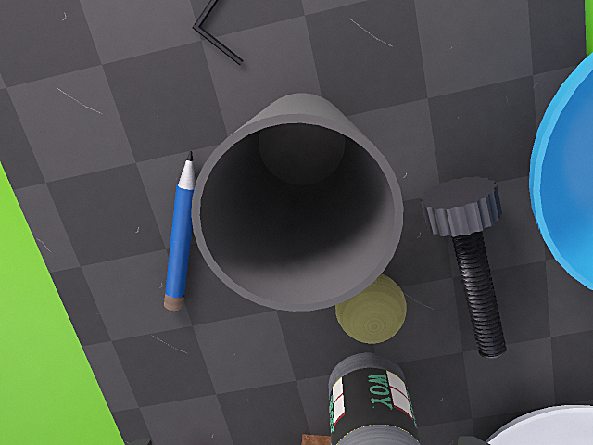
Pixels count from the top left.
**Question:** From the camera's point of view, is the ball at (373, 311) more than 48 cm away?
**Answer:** nope

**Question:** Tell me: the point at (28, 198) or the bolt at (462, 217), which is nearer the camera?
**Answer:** the bolt at (462, 217)

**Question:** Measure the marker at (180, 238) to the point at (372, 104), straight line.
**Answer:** 12.6 cm

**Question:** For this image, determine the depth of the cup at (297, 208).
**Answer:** 27.4 cm

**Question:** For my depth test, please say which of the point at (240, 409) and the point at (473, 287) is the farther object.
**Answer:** the point at (240, 409)

